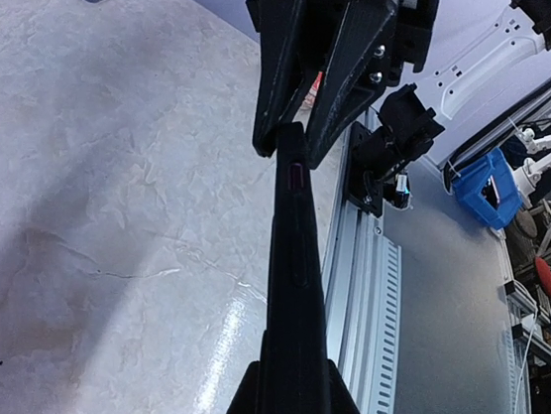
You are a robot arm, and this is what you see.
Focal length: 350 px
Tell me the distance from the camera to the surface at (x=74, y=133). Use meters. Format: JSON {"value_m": 0.292}
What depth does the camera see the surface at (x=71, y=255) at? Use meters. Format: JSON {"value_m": 0.241}
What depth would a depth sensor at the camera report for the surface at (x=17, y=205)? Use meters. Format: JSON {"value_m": 0.230}
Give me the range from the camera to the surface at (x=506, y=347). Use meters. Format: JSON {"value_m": 0.547}
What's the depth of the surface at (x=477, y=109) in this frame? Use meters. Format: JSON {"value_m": 0.636}
